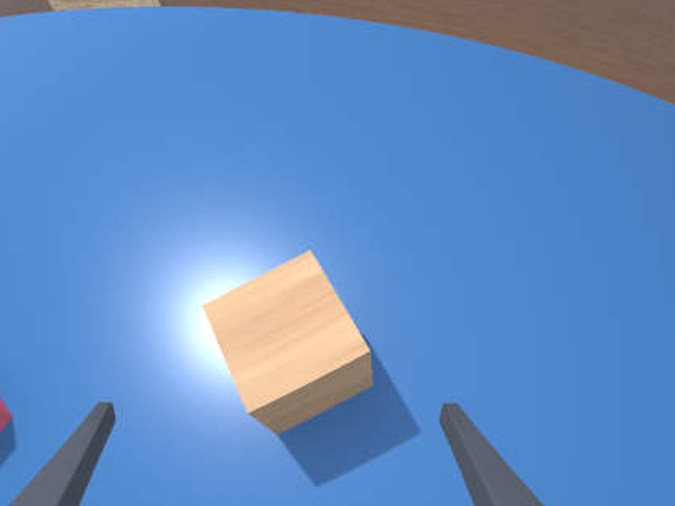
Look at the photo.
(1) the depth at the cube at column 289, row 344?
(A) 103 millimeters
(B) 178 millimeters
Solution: B
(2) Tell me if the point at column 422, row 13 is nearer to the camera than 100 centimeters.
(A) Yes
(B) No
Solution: B
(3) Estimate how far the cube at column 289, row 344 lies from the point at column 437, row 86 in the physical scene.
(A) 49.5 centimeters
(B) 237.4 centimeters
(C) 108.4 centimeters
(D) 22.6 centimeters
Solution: D
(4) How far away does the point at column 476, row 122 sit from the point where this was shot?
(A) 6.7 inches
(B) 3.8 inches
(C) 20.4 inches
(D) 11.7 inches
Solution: D
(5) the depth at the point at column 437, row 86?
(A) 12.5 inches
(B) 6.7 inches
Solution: A
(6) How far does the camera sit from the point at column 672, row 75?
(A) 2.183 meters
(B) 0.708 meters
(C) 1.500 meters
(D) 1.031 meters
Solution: C
